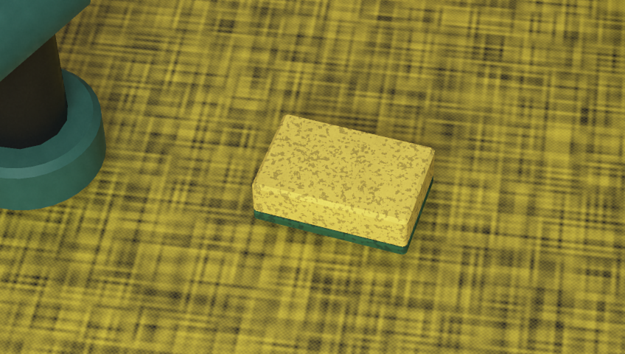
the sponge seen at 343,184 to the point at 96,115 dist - 14.6 centimetres
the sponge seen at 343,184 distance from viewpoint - 97.3 centimetres
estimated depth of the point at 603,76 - 106.2 centimetres
